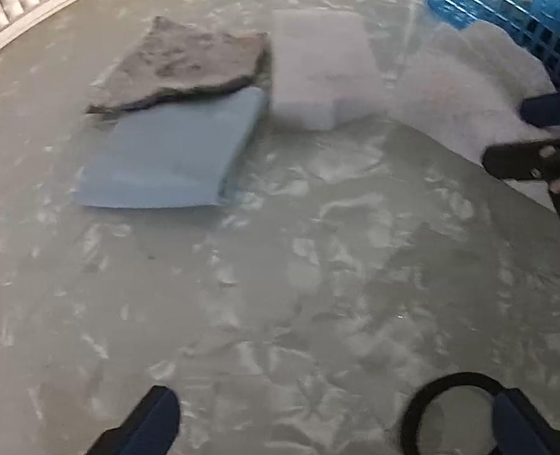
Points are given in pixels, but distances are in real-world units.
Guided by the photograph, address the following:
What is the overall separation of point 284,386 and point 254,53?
17.3 centimetres

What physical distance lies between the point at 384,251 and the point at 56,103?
0.215 metres

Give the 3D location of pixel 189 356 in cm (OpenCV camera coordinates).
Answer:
(-3.3, 4.5, 12.6)

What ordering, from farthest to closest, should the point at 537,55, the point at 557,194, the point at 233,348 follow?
1. the point at 537,55
2. the point at 233,348
3. the point at 557,194

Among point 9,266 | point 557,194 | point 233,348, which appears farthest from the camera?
point 9,266

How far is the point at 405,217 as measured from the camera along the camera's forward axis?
0.149 metres

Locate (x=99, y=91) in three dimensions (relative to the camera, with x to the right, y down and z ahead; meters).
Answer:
(-0.109, -0.083, 0.195)

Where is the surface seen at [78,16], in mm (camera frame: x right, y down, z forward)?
(-186, -194, 264)

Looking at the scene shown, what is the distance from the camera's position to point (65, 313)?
5.36 inches

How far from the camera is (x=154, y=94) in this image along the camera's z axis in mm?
182

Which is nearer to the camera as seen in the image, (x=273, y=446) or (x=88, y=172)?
(x=273, y=446)

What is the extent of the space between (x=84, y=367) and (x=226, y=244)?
0.075 m

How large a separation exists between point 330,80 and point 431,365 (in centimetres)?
14.0

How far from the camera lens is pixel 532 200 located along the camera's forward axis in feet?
0.503

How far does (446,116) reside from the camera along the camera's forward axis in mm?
162

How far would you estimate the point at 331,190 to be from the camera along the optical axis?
0.514 feet

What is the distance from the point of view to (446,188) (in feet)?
0.512

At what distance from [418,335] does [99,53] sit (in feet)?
0.857

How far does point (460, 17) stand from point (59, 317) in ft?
1.011

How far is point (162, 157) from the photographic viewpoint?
16.1 cm

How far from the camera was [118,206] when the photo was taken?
155 millimetres

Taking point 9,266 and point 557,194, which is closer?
point 557,194

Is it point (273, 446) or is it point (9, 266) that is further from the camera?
point (9, 266)
